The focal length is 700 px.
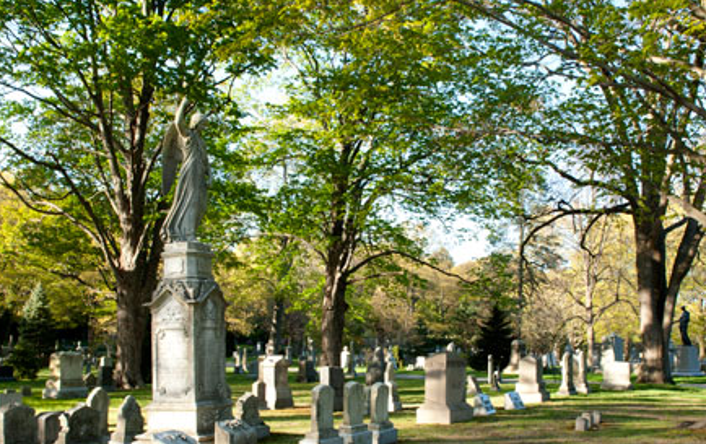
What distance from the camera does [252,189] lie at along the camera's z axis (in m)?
23.9

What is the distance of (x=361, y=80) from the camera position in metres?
17.7

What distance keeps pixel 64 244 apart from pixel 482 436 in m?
18.7

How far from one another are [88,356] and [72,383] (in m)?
14.7

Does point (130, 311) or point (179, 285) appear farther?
point (130, 311)

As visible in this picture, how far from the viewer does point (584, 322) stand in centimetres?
4061

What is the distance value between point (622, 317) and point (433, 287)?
1551 cm

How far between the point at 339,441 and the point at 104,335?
42509 mm

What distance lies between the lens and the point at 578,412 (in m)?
15.4

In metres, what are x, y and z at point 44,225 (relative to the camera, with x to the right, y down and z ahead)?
(-10.95, 0.13, 25.04)

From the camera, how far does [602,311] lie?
3857cm

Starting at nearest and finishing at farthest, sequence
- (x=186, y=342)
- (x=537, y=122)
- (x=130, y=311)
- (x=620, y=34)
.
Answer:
(x=186, y=342) → (x=620, y=34) → (x=537, y=122) → (x=130, y=311)

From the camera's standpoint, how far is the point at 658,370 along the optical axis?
2327cm

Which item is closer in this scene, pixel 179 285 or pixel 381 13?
pixel 179 285

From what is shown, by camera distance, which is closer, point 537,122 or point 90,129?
point 537,122

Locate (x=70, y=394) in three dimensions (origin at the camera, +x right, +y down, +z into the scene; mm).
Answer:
(-8074, 4937, 19843)

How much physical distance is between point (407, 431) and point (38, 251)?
677 inches

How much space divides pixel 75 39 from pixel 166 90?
10.8 ft

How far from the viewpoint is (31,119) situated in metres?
24.0

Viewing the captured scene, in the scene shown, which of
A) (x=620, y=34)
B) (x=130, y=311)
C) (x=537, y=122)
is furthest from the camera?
(x=130, y=311)

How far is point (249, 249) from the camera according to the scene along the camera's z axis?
2761cm

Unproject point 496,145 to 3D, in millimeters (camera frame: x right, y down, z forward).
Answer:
(3069, -1617, 15067)

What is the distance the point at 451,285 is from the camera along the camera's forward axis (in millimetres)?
52438
